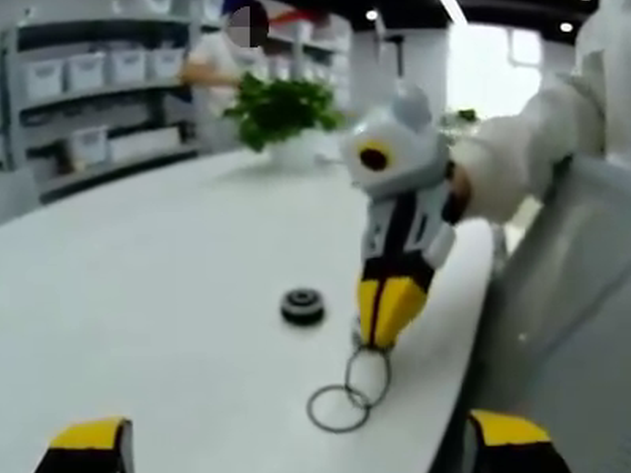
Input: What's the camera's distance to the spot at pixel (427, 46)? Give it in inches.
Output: 176.9
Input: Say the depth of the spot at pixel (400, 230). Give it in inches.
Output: 10.1
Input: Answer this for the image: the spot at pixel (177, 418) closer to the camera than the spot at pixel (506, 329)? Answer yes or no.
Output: Yes
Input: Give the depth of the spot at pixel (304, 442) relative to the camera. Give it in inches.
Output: 7.5
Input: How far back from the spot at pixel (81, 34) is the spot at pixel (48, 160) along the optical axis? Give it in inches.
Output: 10.1
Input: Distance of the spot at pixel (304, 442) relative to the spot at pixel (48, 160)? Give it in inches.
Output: 109.4
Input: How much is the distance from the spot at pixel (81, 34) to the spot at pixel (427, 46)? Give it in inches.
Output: 184.4
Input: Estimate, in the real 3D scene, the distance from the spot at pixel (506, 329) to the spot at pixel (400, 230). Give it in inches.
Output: 6.1
